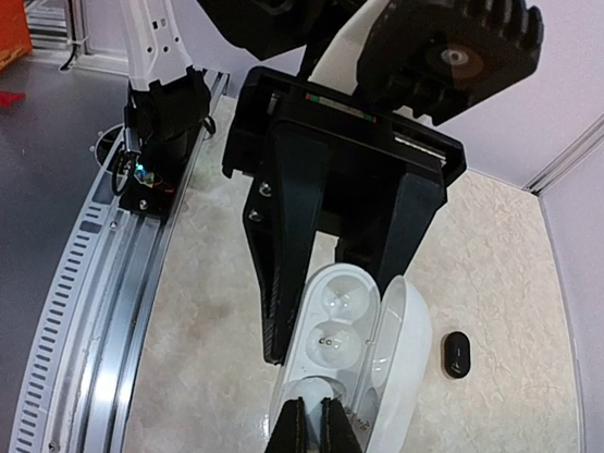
point (x=34, y=295) distance from lens	14 in
extra camera distance point (x=188, y=204) compared to point (x=56, y=319)	5 in
point (x=168, y=245) camera depth	17 in
Euclidean distance point (x=374, y=155) to point (x=96, y=398)	15 in
d_depth(point (x=135, y=257), point (x=96, y=398))	4 in
point (x=374, y=155) distance to camera	5 in
